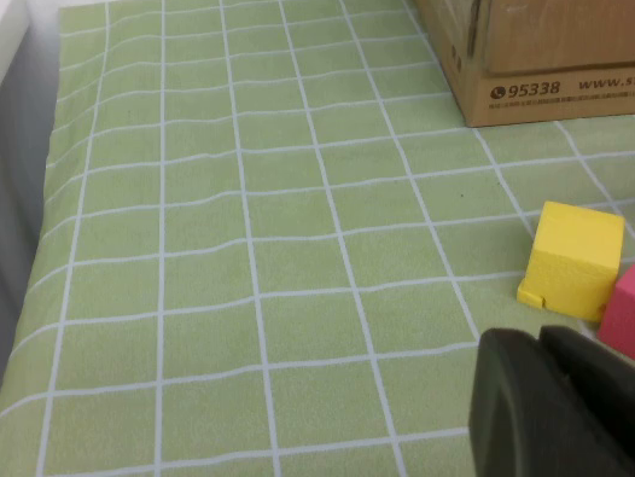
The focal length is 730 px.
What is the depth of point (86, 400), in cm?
34.0
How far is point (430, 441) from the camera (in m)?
0.311
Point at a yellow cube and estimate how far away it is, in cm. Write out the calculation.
Location: (571, 272)
Endpoints: (560, 311), (586, 210)
Size in the image = sqrt((586 - 560)**2 + (311 - 210)**2) = 104 px
Real size ~ 5.0 cm
Depth = focal length * real size / size in the image = 730 * 5.0 / 104 = 35.1 cm
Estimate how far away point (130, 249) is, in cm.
41.3
